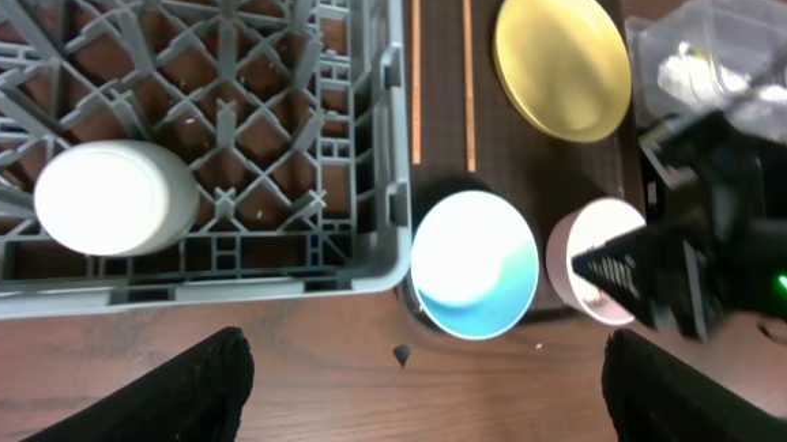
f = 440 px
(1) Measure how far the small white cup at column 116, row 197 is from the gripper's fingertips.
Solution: 20 cm
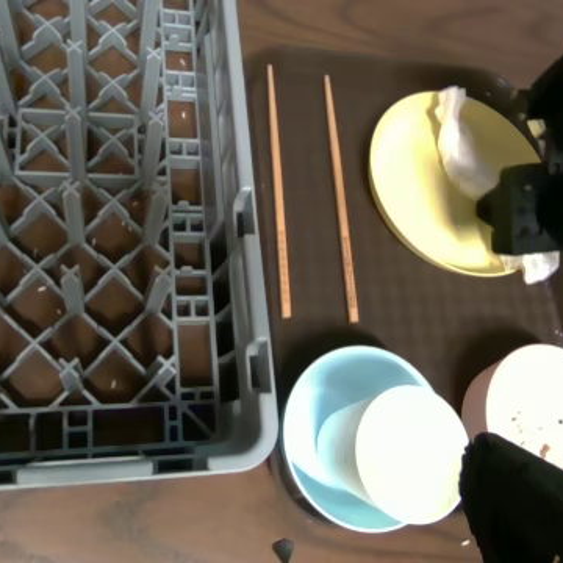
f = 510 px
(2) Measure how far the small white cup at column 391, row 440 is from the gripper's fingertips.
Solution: 23 cm
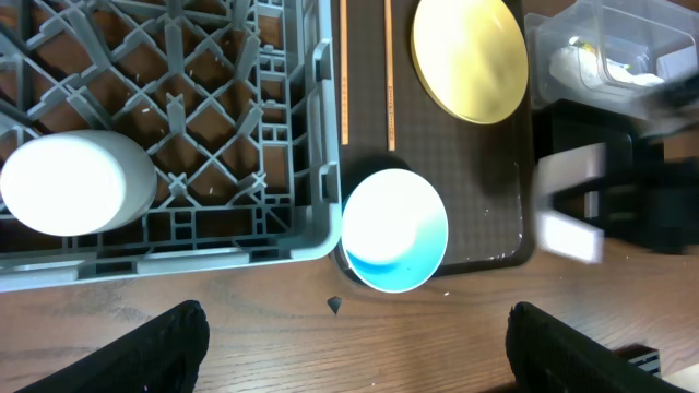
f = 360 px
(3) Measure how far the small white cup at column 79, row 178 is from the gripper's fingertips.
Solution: 19 cm
